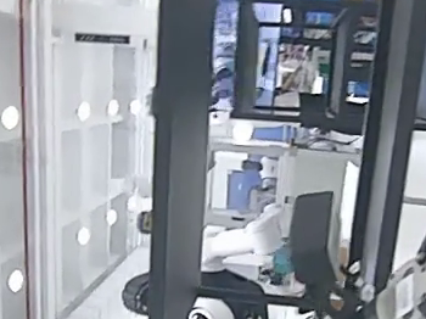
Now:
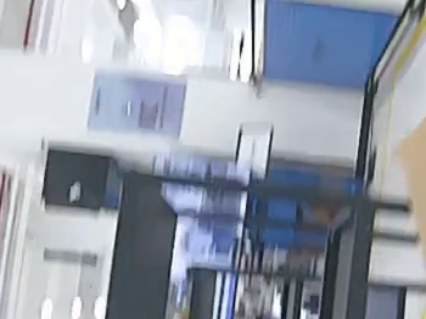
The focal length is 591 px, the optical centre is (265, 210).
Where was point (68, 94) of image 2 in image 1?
out of view
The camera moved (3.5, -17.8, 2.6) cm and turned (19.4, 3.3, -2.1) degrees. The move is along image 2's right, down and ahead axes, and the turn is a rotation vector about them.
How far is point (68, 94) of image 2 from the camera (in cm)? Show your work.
Same point in image 1: out of view, so can't triangulate
Depth by eye ~ 369.7 cm
